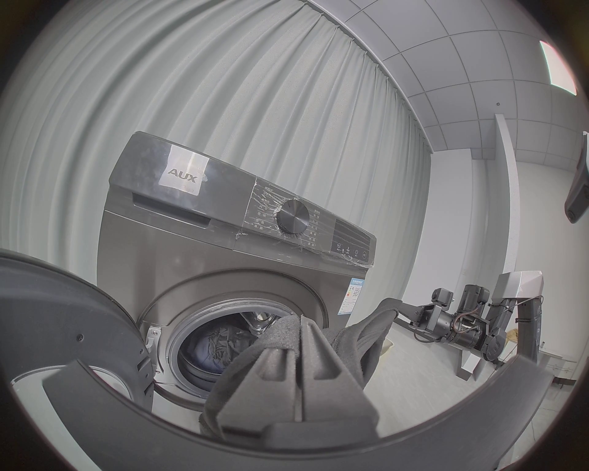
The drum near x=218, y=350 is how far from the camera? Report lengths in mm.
398
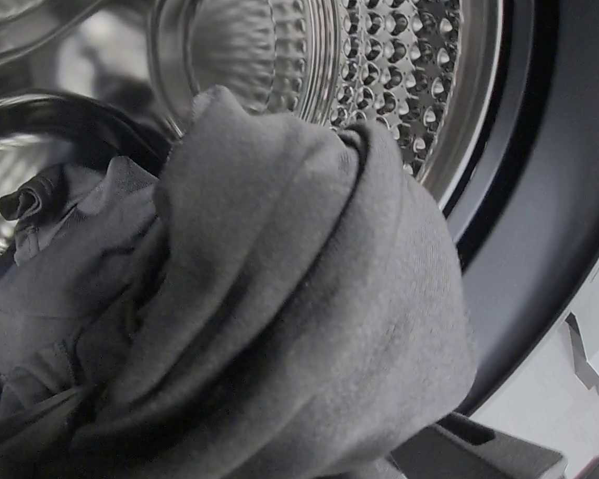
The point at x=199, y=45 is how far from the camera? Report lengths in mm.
202
